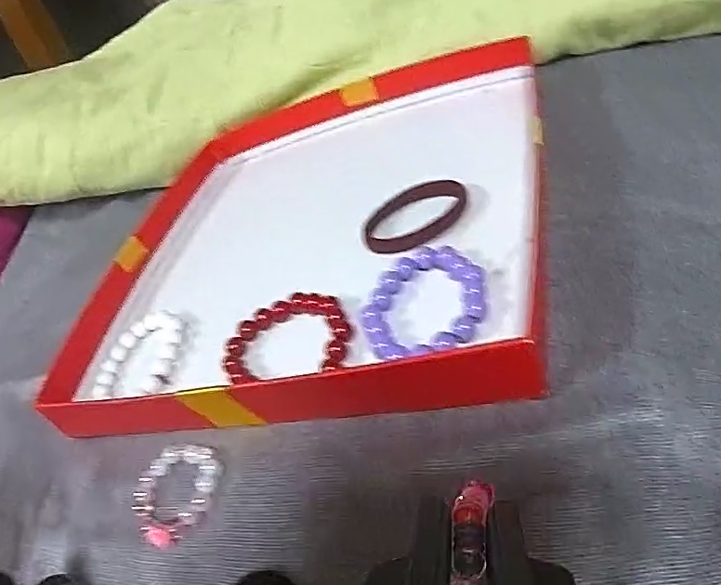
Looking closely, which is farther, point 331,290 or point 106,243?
point 106,243

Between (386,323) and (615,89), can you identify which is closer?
(386,323)

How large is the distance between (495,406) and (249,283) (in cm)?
16.1

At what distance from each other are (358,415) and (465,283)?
66 mm

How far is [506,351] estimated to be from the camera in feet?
0.535

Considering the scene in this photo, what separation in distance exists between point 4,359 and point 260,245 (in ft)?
0.896

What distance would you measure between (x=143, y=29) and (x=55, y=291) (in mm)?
426

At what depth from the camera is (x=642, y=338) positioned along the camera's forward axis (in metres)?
0.176

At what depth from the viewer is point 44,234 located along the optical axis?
0.561m

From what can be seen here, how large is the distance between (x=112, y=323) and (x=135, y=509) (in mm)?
150

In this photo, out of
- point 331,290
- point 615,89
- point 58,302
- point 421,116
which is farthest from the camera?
point 58,302

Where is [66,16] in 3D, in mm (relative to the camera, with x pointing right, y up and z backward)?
(-569, 526, -882)

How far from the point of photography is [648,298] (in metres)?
0.187

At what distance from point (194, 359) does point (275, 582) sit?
13.3 cm

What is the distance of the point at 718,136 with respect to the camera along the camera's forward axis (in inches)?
9.66

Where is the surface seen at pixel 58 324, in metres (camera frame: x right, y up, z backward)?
(-0.238, -0.017, -0.402)

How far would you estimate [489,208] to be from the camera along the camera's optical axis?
25.8 centimetres

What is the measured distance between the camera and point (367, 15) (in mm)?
419

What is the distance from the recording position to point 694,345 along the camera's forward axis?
0.165 meters

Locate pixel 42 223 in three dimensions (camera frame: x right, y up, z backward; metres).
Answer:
(-0.364, 0.087, -0.575)

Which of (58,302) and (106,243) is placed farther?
(106,243)

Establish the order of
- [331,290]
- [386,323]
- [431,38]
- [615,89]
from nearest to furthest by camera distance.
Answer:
[386,323]
[331,290]
[615,89]
[431,38]

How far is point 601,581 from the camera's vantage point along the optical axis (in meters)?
0.125
